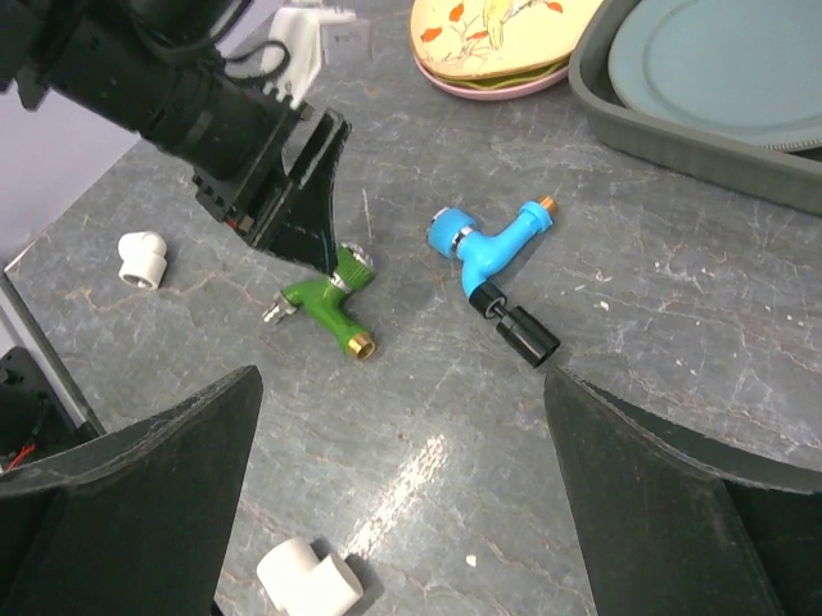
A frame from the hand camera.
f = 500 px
Operator: If the green faucet at 324,294 and the light blue faucet at 455,238 were both pushed leftward across the camera's view, which of the green faucet at 324,294 or the light blue faucet at 455,238 would be in the lead?
Robot: The green faucet
Operator: If a reach ended at the green faucet at 324,294 instead of the light blue faucet at 455,238, which way must the arm go to fix it, left or right?
Robot: Right
